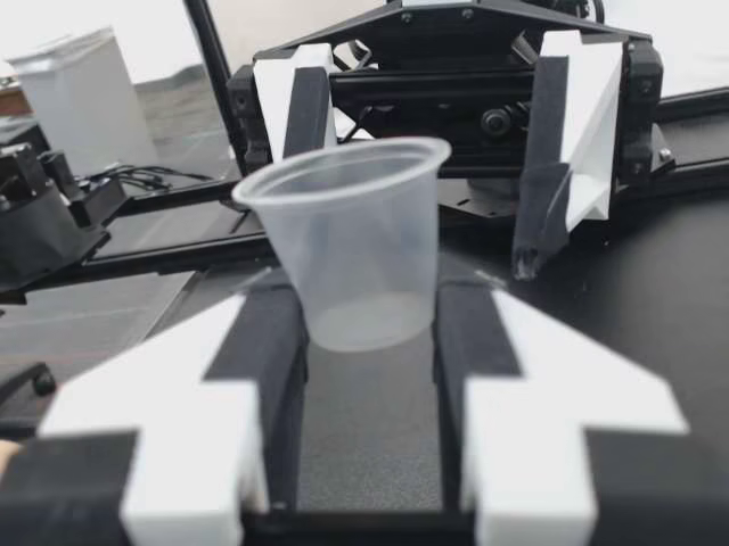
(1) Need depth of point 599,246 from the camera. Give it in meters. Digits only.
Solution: 0.510
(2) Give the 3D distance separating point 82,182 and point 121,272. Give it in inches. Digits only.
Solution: 6.9
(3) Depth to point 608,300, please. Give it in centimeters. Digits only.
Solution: 44.6
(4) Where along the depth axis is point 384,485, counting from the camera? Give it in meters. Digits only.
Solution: 0.352
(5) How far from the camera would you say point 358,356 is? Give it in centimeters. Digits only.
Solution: 45.9
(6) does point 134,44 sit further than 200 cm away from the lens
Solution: yes
